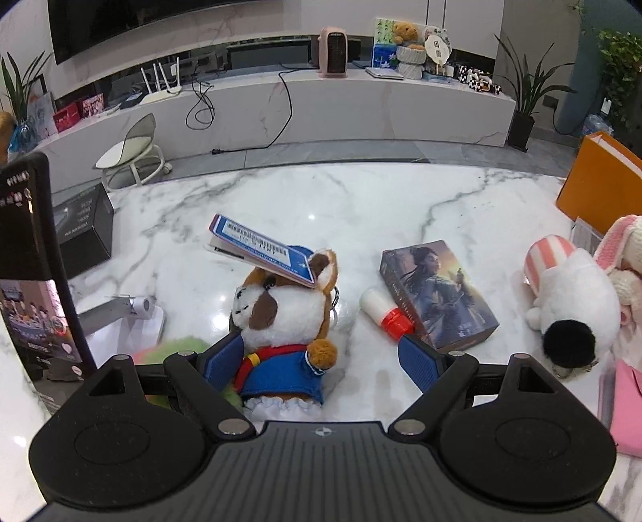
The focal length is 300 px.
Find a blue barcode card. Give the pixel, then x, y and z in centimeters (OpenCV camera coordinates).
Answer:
[261,249], at (-3.2, -1.0, 15.2)

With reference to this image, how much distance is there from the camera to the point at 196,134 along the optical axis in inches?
46.10

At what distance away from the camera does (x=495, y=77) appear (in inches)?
52.29

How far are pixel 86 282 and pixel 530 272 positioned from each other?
0.419 m

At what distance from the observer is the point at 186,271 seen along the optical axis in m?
0.246

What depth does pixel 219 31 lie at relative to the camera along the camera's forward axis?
102.1 centimetres

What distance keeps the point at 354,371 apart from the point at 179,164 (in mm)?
1352

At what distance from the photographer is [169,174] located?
3.782 feet

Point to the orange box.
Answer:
[598,188]

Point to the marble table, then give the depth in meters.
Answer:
[401, 209], 0.305 meters

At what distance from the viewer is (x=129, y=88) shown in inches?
42.97

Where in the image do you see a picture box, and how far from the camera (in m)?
(437,293), 0.201 m

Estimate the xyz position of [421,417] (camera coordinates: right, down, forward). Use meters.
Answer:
(0.024, 0.036, 0.064)

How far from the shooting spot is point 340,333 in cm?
20.8

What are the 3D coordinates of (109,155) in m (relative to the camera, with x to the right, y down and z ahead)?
(-0.870, -0.463, 0.925)

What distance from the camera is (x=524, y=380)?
7.9 cm

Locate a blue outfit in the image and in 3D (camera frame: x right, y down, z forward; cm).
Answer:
(283, 377), at (-1.9, 5.2, 13.7)

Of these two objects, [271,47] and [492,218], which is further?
[271,47]

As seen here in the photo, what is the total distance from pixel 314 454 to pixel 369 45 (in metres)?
1.714

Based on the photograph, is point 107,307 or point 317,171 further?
point 317,171

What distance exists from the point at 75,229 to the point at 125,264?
2.70 inches

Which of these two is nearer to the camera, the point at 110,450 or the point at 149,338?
the point at 110,450

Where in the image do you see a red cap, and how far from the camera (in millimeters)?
(399,325), 193 millimeters
